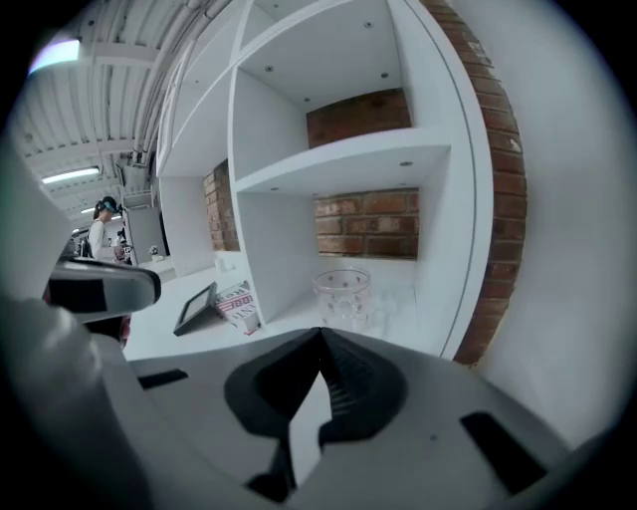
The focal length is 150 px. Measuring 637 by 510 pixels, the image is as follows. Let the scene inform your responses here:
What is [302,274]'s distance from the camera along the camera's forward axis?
1.175ft

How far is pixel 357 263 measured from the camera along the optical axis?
1.279 ft

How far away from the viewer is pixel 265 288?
256 mm

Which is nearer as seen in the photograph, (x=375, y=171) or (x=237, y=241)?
(x=375, y=171)

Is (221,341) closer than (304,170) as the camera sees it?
No

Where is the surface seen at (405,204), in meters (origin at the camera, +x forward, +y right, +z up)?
(0.361, 0.226, 0.132)

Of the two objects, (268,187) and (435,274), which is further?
(268,187)

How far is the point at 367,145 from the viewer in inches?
4.23

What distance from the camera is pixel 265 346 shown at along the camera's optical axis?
7.4 centimetres

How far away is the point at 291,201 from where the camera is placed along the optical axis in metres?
0.307

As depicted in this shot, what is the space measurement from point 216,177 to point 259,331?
89.9 cm

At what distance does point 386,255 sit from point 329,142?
0.384 m

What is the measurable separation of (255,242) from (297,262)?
0.403ft

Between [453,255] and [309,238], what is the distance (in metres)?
0.312

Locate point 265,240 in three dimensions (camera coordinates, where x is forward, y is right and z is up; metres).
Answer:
(0.252, -0.097, 0.024)

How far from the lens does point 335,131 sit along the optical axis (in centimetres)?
38.1

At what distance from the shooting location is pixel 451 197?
103 mm

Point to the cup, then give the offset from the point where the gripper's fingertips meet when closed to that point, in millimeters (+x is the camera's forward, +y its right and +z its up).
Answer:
[342,294], offset (90, 36, -1)

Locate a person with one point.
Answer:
(101, 230)
